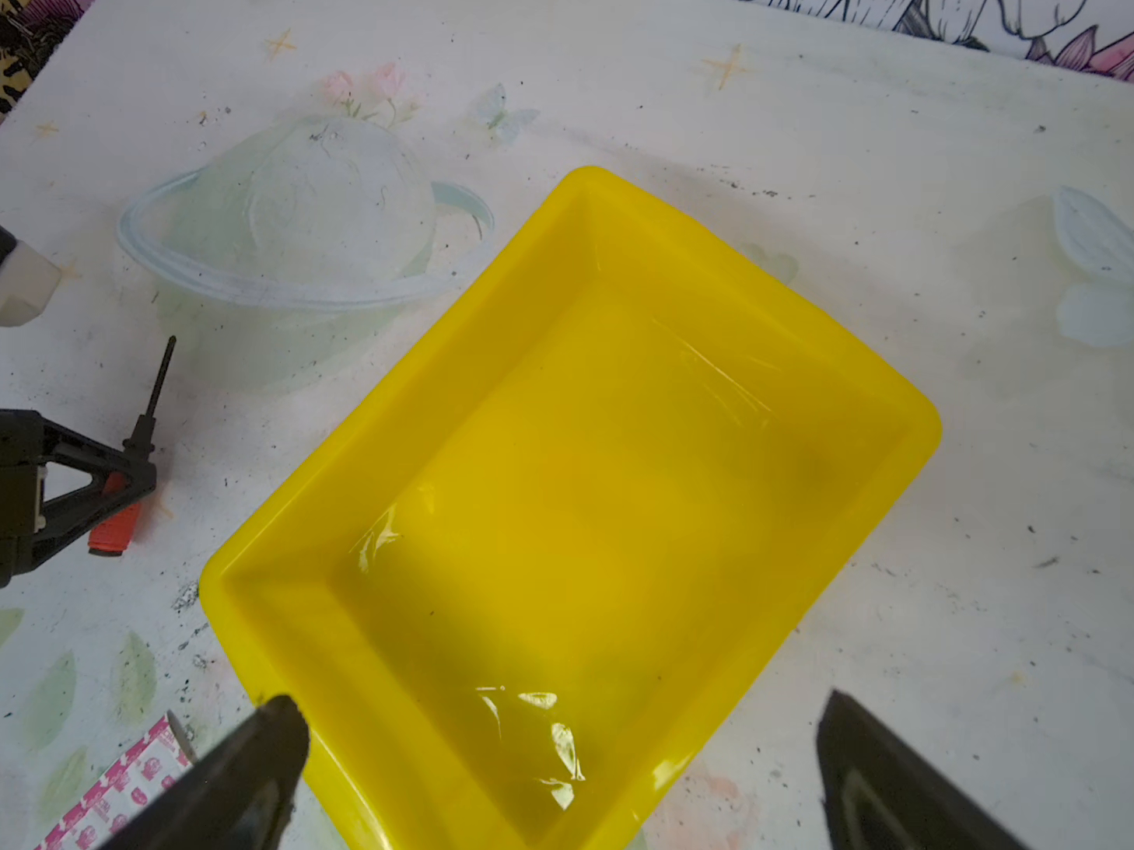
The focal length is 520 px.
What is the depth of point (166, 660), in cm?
28.0
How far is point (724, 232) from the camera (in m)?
0.294
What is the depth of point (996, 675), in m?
0.223
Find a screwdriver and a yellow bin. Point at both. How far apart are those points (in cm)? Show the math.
Screwdriver: at (113, 532), depth ≈ 29.1 cm
Yellow bin: at (518, 587), depth ≈ 25.9 cm
Offset across the image ≈ 22.8 cm
Depth offset = 29.1 − 25.9 = 3.2 cm
Total distance = √(offset across the image² + depth offset²) = √(22.8² + 3.2²) = 23.0 cm
